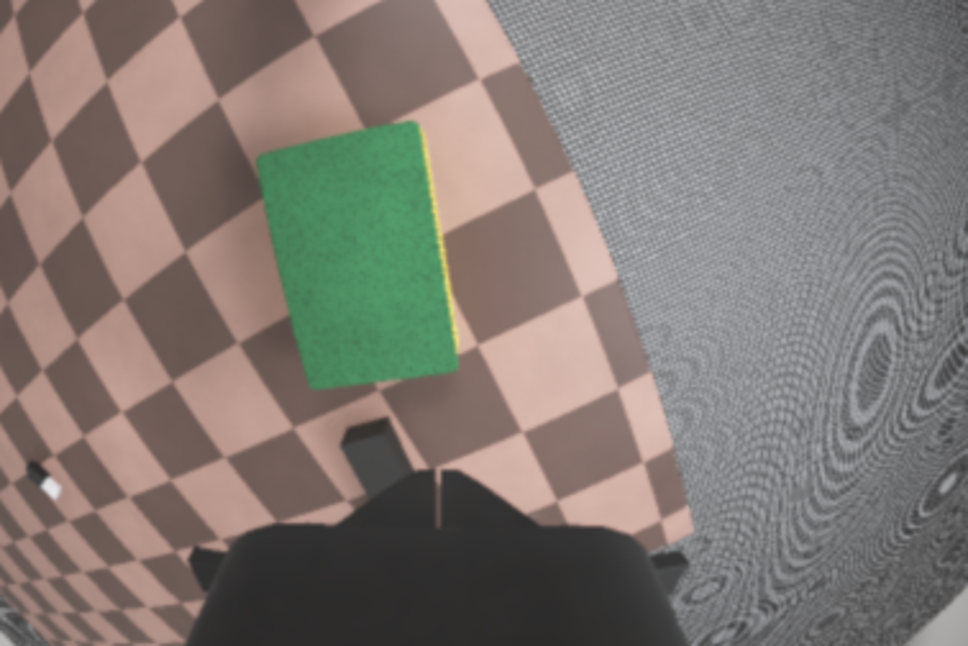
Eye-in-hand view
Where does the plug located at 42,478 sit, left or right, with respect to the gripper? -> left
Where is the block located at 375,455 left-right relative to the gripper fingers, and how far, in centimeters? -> 3.4 centimetres left
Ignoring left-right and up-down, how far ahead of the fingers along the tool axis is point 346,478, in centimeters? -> 9.6 centimetres
